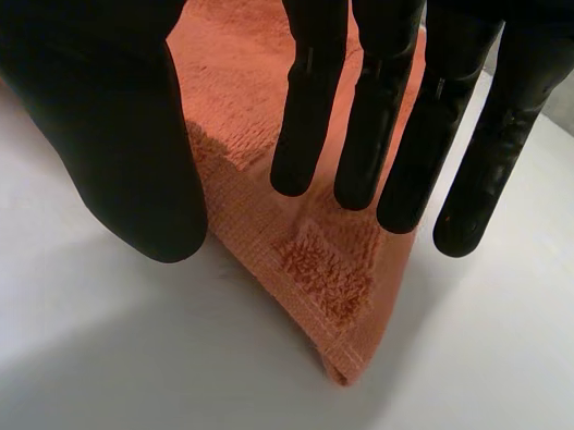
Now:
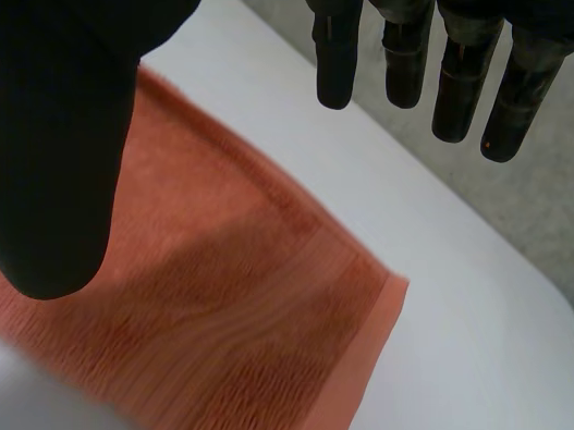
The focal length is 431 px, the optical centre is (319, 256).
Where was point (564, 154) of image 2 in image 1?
out of view
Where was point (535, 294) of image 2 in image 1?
out of view
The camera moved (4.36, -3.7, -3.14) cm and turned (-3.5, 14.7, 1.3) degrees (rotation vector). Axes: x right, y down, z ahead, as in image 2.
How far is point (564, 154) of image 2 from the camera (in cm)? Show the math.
Same point in image 1: out of view, so can't triangulate
Estimated depth ≈ 54.7 cm
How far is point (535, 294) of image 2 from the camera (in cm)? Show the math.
Same point in image 1: out of view, so can't triangulate
Estimated depth ≈ 52.8 cm
